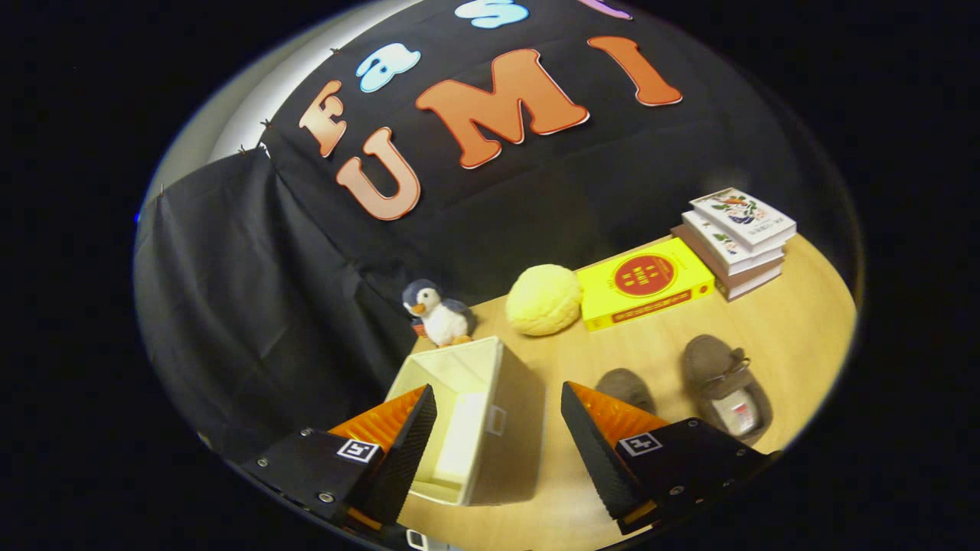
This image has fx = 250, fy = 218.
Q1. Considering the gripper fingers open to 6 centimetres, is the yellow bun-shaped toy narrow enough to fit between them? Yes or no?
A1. no

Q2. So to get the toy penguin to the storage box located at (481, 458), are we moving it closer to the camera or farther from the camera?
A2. closer

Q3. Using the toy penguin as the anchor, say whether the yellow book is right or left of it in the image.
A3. right

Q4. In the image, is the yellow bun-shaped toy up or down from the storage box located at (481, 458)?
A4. up

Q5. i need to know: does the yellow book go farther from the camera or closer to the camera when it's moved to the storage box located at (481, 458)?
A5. closer

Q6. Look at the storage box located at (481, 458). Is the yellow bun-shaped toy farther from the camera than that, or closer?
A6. farther

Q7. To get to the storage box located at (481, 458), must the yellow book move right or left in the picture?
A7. left

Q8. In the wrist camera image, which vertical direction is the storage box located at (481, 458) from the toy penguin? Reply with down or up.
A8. down

